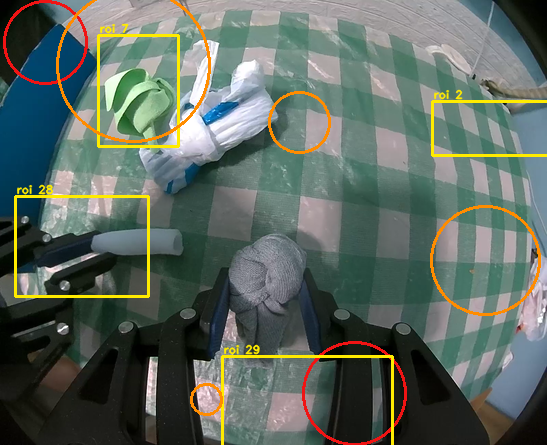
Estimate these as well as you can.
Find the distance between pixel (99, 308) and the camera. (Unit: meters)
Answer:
Depth: 0.128 m.
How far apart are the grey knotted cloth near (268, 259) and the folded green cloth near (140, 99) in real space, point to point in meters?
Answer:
Looks like 0.113 m.
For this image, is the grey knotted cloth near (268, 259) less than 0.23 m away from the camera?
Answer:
Yes
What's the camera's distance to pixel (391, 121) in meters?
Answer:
0.139 m or so.
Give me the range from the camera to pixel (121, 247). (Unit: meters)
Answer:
0.113 m or so.
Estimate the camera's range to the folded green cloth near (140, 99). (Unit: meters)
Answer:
Roughly 0.090 m.
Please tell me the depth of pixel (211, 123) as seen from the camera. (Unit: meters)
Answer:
Pixel (211, 123) sits about 0.114 m away.
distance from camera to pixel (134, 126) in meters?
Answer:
I'd say 0.105 m.
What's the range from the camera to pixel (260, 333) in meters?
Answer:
Pixel (260, 333) sits about 0.096 m away.
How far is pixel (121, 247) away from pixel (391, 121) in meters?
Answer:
Roughly 0.224 m.
